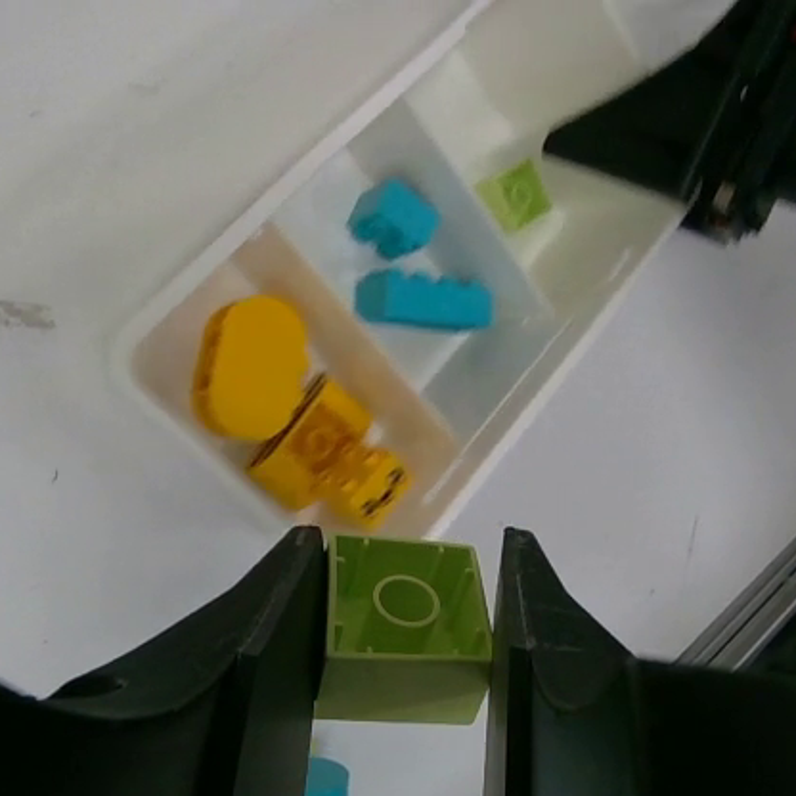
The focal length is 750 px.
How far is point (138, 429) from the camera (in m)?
0.332
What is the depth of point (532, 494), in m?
0.459
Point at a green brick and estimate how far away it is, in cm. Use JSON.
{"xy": [408, 626], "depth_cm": 13.3}
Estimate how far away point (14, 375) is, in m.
0.305
